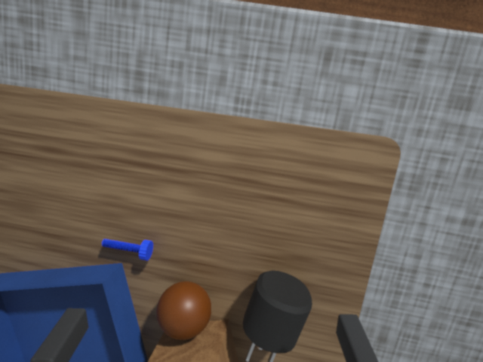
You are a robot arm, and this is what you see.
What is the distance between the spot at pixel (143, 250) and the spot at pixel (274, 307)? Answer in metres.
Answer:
0.084 meters
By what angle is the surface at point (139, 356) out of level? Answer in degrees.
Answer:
90 deg
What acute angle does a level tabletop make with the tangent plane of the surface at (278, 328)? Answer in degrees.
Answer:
4 deg
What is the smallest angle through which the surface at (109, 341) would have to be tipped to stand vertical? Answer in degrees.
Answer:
90 deg
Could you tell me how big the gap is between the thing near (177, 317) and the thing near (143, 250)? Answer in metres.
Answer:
0.021 meters
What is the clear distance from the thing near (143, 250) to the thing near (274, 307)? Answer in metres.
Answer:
0.066 meters
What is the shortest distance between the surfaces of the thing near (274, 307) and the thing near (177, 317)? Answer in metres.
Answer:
0.020 meters
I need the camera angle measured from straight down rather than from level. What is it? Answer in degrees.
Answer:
17 deg
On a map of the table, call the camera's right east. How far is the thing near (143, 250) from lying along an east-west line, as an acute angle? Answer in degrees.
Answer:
7 deg
